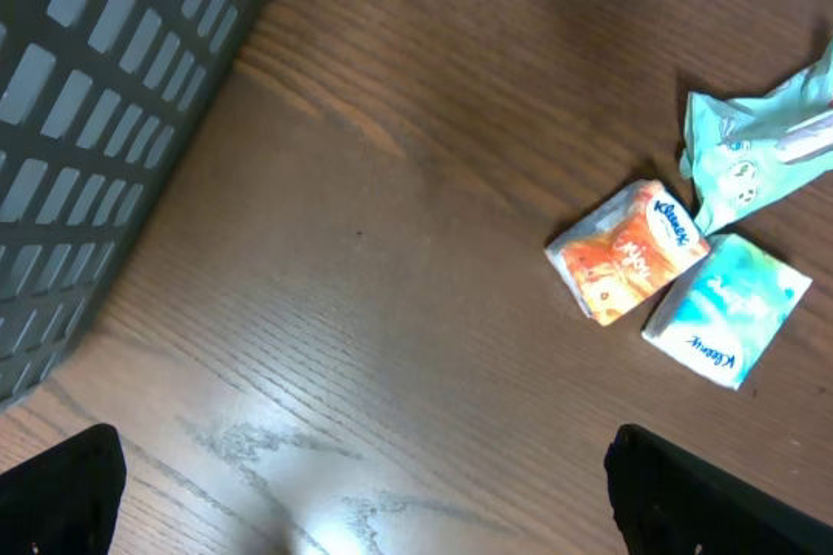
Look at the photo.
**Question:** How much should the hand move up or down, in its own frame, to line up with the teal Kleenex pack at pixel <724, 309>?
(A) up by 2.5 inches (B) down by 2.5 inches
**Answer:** B

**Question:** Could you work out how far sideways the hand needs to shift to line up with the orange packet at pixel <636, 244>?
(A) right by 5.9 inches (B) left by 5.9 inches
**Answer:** A

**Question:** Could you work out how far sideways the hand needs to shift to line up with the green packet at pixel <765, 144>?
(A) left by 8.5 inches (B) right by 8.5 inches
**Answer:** B

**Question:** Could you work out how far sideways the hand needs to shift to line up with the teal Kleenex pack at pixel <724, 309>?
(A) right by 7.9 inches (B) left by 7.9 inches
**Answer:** A

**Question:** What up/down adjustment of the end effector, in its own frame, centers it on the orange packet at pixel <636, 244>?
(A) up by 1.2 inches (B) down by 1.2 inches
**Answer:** B

